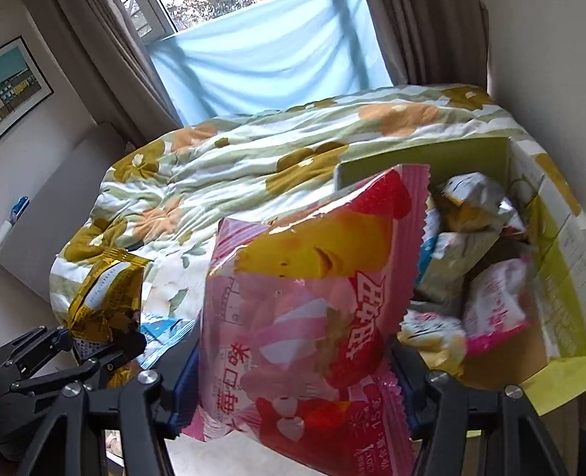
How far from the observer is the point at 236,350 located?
0.086 m

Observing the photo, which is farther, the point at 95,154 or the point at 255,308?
the point at 95,154

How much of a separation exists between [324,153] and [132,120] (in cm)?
125.5

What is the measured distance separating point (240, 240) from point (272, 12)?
156.7 cm

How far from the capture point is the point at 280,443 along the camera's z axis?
8.1 centimetres

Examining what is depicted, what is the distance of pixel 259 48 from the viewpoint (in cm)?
126.7

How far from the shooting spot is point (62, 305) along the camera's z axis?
762 mm

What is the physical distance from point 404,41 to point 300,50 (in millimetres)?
557

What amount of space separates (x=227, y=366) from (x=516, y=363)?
0.306 metres

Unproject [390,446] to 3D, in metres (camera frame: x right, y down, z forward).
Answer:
(0.036, 0.076, 0.075)

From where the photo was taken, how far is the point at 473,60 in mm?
979

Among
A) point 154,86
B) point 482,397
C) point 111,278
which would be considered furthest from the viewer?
point 154,86

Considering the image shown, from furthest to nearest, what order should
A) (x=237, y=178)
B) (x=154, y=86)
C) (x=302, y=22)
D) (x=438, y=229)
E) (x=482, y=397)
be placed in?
(x=154, y=86) → (x=302, y=22) → (x=237, y=178) → (x=438, y=229) → (x=482, y=397)

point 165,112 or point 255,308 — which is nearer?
point 255,308

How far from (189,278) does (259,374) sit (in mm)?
442

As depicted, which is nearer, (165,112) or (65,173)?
(65,173)

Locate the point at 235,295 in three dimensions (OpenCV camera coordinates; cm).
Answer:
(-1.9, 1.9, 8.8)

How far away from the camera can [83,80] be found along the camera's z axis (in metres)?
1.139

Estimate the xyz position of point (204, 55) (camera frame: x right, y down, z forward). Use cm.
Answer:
(-49.9, -105.4, 128.5)

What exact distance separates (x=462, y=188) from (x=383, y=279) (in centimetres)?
24.5

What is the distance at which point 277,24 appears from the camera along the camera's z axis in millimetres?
1158

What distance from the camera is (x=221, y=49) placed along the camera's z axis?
1262mm

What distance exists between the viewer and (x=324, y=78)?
54.16 inches
